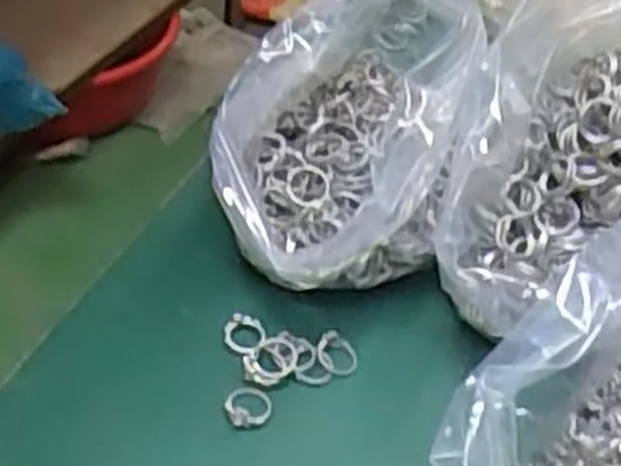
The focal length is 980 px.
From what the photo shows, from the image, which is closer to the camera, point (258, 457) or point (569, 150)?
point (258, 457)

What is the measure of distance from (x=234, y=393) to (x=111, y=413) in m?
0.057

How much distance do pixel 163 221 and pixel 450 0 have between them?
184 millimetres

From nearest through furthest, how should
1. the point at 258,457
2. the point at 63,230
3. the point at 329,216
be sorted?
the point at 258,457 → the point at 329,216 → the point at 63,230

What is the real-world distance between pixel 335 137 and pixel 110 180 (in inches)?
39.20

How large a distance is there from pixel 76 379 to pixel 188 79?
4.630 ft

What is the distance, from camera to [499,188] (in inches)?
18.95

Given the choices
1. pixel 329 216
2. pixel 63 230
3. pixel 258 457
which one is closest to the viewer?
pixel 258 457

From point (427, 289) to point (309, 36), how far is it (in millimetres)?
148

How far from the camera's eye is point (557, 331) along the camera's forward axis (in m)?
0.382

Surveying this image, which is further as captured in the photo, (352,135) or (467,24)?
(352,135)

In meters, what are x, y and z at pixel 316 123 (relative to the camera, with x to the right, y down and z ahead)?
(0.003, -0.057, 0.511)

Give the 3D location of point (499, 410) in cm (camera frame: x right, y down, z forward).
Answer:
(7.3, 6.9, 38.3)

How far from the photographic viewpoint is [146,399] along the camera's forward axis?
1.447 ft

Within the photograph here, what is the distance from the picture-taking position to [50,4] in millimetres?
1559

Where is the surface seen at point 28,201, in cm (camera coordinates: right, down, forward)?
(-43.9, -4.9, 150.8)

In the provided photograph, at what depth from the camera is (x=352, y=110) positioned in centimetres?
51.3

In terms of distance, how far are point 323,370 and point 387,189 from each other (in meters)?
0.093

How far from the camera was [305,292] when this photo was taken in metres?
0.493

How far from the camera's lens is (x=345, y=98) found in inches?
20.39

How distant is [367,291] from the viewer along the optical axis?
1.656ft

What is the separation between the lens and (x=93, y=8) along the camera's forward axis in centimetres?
156.8

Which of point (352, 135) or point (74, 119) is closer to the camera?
point (352, 135)
